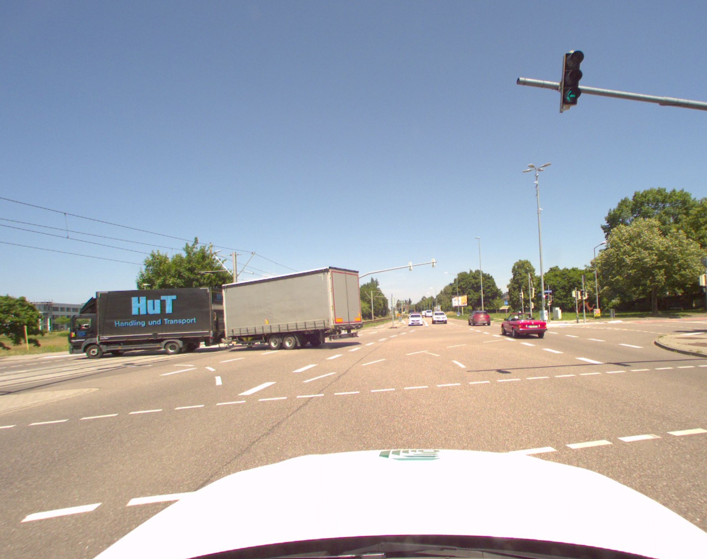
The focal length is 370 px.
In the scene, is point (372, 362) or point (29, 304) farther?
point (29, 304)

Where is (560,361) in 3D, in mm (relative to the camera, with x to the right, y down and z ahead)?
(5953, 2298, 9847)

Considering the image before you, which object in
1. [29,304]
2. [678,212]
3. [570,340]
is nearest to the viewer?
[570,340]

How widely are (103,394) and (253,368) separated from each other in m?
3.91

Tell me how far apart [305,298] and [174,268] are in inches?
1030

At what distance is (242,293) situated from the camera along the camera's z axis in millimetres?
20807

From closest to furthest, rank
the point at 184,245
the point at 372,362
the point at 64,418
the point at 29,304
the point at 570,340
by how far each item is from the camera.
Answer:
1. the point at 64,418
2. the point at 372,362
3. the point at 570,340
4. the point at 184,245
5. the point at 29,304

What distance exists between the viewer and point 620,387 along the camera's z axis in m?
6.15

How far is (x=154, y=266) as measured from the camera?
127ft

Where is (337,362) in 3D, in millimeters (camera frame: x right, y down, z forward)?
(-456, 2678, 12105)

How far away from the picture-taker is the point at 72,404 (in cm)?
822

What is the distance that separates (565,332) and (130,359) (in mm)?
25106

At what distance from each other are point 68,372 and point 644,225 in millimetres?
51396

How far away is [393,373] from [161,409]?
4.88m

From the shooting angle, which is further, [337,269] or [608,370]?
[337,269]

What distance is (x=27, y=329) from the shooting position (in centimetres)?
4341

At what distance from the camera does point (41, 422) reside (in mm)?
6867

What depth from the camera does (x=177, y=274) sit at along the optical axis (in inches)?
1575

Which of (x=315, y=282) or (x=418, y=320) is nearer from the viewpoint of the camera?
(x=315, y=282)

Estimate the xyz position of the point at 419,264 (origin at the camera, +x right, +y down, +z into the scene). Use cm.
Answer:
(660, -138, 3619)

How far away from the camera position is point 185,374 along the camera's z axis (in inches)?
463

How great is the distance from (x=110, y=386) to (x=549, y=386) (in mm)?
10647

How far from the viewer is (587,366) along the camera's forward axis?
8.64m
